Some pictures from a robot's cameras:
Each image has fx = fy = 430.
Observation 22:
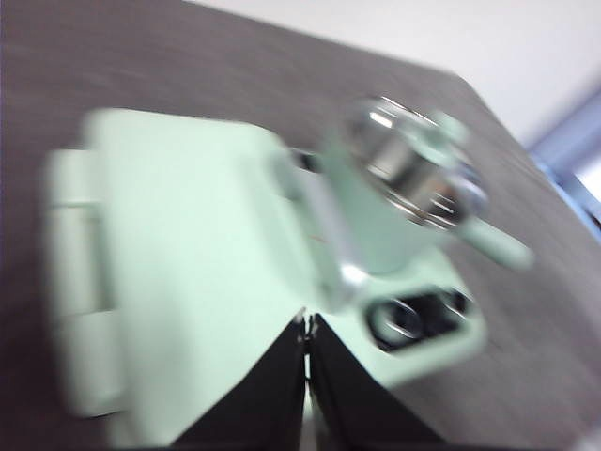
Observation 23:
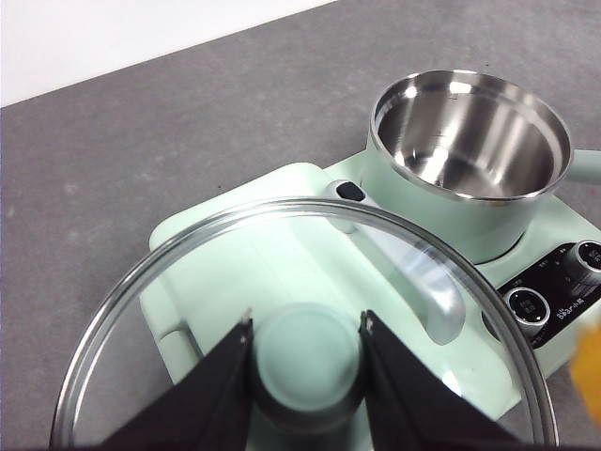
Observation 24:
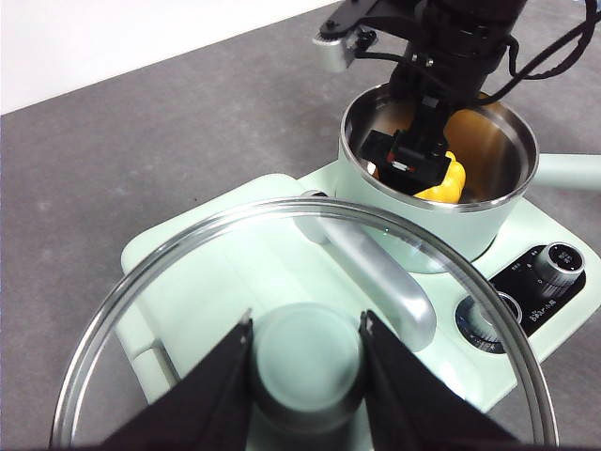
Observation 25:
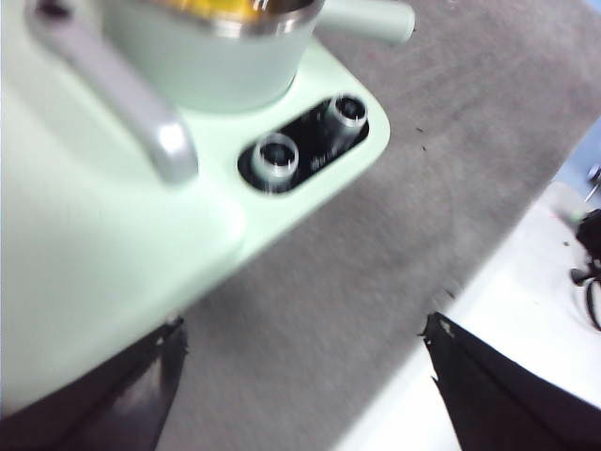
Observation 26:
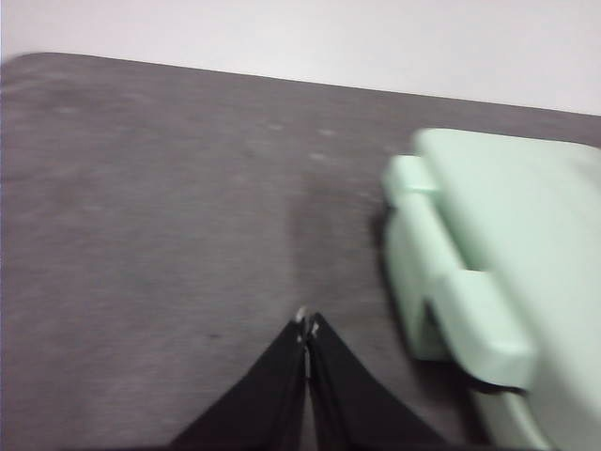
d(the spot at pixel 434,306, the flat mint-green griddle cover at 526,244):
5.7 cm
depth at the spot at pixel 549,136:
62.1 cm
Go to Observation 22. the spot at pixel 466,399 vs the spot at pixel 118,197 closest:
The spot at pixel 118,197
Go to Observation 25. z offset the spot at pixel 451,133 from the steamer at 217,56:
21.8 cm
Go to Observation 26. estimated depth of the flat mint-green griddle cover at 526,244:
21.8 cm
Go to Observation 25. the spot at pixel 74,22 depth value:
23.8 cm
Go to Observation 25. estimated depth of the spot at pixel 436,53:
54.8 cm
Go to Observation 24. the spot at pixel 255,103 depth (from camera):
60.4 cm
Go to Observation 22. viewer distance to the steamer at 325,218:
30.6 cm
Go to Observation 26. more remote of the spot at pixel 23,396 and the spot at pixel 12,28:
The spot at pixel 12,28
